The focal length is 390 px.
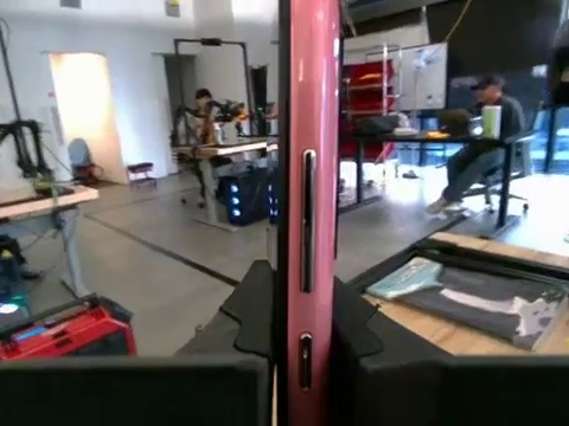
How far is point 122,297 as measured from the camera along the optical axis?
2.559 metres

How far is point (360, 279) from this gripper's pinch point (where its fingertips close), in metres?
0.541

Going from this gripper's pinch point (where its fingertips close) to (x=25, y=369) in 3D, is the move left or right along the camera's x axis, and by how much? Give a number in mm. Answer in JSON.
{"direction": "left", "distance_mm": 24}

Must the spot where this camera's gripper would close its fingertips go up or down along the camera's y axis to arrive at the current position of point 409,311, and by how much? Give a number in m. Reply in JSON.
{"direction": "down", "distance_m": 0.118}

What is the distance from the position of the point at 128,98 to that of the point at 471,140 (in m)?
4.629

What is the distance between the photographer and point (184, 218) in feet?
14.424

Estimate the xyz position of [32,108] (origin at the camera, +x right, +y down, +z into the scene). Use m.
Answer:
(-3.286, -1.372, 4.739)

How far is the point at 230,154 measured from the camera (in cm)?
365.6

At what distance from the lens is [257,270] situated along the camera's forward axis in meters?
0.099

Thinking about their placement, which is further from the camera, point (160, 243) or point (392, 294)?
point (160, 243)

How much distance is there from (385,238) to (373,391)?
340.7cm

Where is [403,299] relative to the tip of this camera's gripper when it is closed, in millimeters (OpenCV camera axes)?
(171, 107, 463)

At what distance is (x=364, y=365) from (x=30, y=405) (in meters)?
0.045

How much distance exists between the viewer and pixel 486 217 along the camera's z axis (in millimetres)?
3592

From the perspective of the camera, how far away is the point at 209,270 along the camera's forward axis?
2939 millimetres

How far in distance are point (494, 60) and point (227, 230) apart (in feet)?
11.116

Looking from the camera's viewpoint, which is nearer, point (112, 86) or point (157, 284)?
point (157, 284)

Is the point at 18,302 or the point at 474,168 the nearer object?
the point at 18,302

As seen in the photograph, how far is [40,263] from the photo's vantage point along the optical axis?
3073 mm

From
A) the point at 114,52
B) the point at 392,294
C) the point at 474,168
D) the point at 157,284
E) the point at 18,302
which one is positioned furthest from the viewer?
the point at 114,52

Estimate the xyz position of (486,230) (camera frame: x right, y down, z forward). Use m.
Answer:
(1.667, 0.144, 3.305)

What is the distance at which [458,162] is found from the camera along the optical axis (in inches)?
134.49

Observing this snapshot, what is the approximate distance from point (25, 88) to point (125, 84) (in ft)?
4.302

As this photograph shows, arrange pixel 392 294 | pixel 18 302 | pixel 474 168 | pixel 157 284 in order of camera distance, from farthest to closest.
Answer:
pixel 474 168 > pixel 157 284 > pixel 18 302 > pixel 392 294

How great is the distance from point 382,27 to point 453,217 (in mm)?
2683

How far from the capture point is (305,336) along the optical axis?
70 millimetres

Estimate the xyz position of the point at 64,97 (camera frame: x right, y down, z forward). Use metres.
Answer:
(-3.100, -1.632, 5.166)
